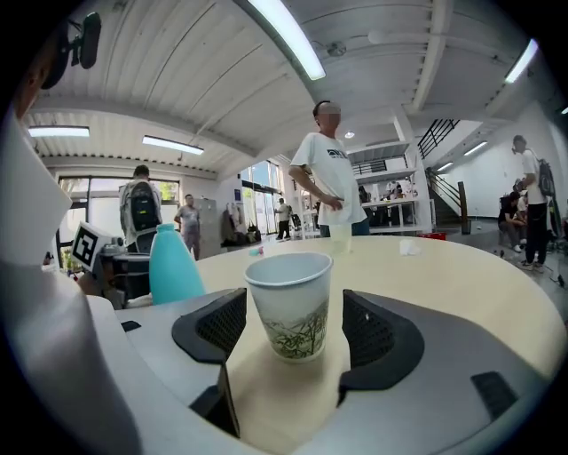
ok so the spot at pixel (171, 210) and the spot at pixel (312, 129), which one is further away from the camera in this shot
spot at pixel (171, 210)
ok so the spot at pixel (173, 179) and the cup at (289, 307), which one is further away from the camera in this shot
spot at pixel (173, 179)
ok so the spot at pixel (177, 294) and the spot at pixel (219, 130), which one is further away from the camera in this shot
spot at pixel (219, 130)
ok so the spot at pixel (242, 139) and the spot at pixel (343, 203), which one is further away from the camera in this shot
spot at pixel (242, 139)
